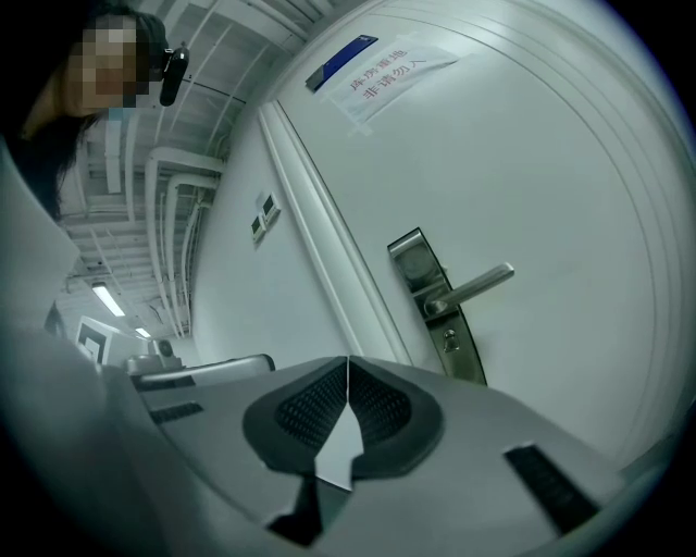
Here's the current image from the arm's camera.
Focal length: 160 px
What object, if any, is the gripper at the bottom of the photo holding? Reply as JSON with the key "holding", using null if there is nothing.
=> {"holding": null}
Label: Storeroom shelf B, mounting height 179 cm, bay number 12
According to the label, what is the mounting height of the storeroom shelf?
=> 179 cm
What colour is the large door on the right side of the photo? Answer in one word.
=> White
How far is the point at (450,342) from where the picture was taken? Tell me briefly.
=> It's about 25.5cm away.
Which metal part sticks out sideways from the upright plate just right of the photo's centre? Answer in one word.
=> Handle
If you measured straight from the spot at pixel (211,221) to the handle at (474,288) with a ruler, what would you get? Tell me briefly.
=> About 154.2cm apart.
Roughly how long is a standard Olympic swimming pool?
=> A standard Olympic swimming pool is 50 metres long.
